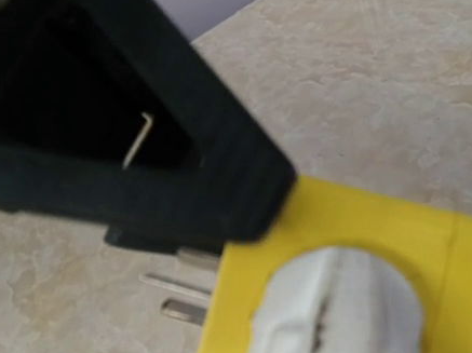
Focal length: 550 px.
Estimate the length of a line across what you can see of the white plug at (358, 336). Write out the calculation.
Real span ≈ 3.0 cm
Opposite edges: (252, 336), (421, 336)
Span in the image = 421 - 252 = 169 px
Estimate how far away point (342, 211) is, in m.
0.105
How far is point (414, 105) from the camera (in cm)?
44.7
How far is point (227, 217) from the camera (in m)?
0.085
